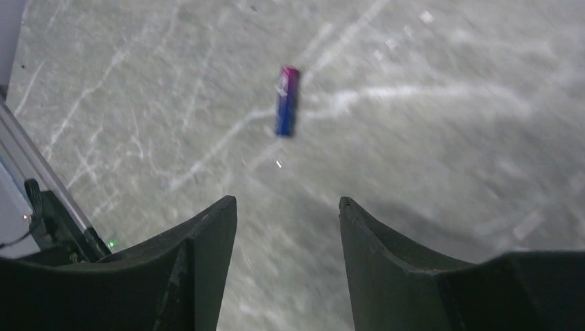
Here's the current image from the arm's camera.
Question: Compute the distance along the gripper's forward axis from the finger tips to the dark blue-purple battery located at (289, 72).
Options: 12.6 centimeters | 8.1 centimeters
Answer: 8.1 centimeters

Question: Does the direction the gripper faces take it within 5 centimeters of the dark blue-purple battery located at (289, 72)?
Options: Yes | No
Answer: Yes

